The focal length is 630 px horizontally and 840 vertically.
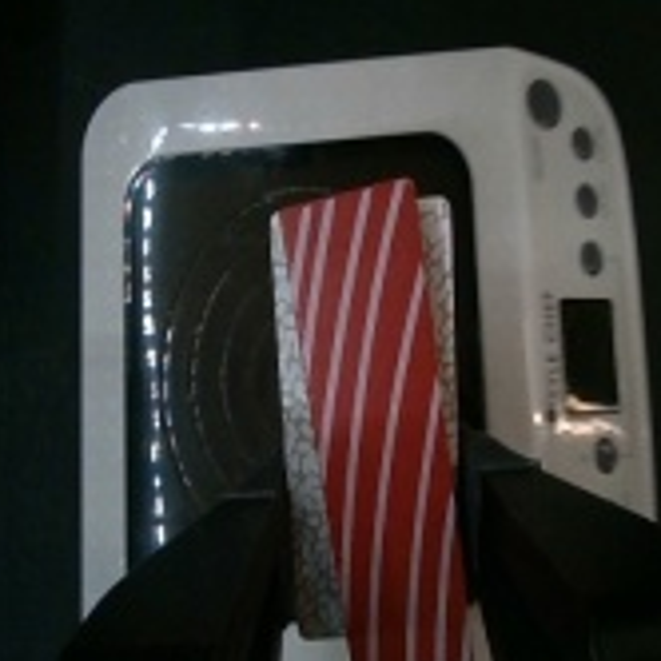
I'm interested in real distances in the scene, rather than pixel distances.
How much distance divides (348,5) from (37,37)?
10.2cm

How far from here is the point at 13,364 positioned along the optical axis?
7.84 inches

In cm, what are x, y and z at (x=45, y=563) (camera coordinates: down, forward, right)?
(5.4, 19.4, -8.8)

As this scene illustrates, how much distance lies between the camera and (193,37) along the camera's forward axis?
0.20 m

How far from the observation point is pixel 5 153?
0.680 feet

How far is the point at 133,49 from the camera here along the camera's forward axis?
0.20 metres

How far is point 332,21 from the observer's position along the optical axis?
19.9 centimetres

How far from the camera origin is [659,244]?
182 millimetres

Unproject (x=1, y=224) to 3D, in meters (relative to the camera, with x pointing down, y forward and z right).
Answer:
(-0.025, 0.204, -0.105)

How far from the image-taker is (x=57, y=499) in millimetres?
193

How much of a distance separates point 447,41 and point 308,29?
0.143 feet

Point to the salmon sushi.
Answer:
(380,432)

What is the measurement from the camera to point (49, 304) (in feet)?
0.66
